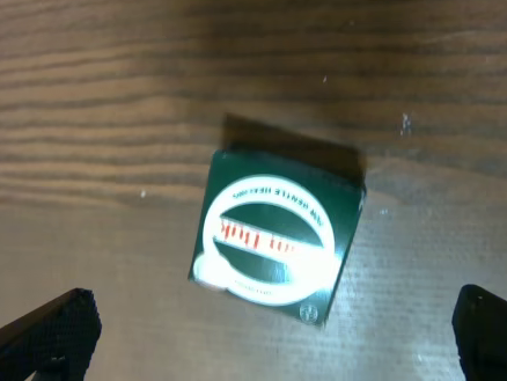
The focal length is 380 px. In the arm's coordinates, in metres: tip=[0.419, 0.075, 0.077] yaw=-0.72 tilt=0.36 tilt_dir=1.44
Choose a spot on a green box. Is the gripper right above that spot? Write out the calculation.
Green box: at (278, 233)
Spot straight below the gripper: (295, 233)
Gap right in the image ~ -0.006 m
Gap up in the image ~ 0.000 m
Image right, in the arm's axes = (cos(yaw), sin(yaw)) = (cos(-0.72), sin(-0.72)) = (0.752, -0.659)
Image up, in the arm's axes = (-sin(yaw), cos(yaw)) = (0.659, 0.752)
Move = gap right * image right + gap up * image up = -0.006 * (0.752, -0.659) + 0.000 * (0.659, 0.752) = (-0.005, 0.004) m
New position = tip + move = (0.419, 0.075) + (-0.005, 0.004) = (0.414, 0.079) m
Distance to move = sqrt((-0.005)**2 + 0.004**2) = 0.006 m
Lined up (within 0.02 m)? 0.006 < 0.02, so yes
